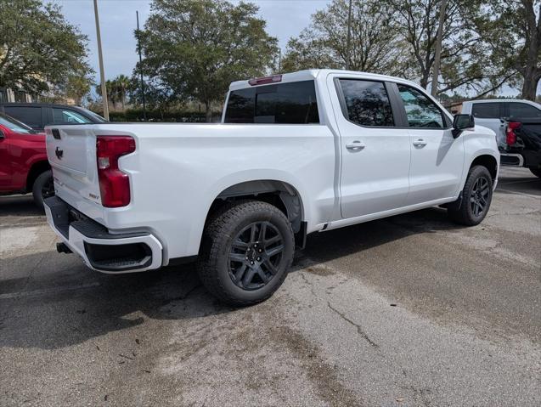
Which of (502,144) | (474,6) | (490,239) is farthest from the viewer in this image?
(474,6)

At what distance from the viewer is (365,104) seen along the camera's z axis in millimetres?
3965

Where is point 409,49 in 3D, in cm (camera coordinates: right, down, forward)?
(1001, -1105, 2902)

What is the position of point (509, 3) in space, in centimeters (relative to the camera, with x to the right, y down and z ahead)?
(1256, -1050, 2123)

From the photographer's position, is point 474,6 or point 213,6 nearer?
point 474,6

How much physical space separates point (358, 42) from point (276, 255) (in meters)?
30.3

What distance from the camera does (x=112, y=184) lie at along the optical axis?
2463 millimetres

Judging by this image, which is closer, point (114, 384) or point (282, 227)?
point (114, 384)

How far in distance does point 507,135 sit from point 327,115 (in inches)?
265

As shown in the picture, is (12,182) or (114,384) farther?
(12,182)

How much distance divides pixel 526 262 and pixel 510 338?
1768mm

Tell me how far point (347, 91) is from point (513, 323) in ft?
7.81

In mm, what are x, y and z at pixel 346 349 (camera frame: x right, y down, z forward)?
(501, 958, 2646)

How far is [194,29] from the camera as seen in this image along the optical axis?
97.6 feet

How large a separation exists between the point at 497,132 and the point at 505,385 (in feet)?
29.4

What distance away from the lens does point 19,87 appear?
21.4 meters

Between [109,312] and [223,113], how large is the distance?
279cm

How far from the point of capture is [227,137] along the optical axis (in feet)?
9.34

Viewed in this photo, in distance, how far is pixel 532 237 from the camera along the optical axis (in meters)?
5.09

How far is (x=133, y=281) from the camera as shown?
3.73 metres

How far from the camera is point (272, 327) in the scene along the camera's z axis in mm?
2936

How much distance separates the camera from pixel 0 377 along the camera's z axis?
2363 millimetres

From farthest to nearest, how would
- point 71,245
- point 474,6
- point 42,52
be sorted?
point 474,6 → point 42,52 → point 71,245
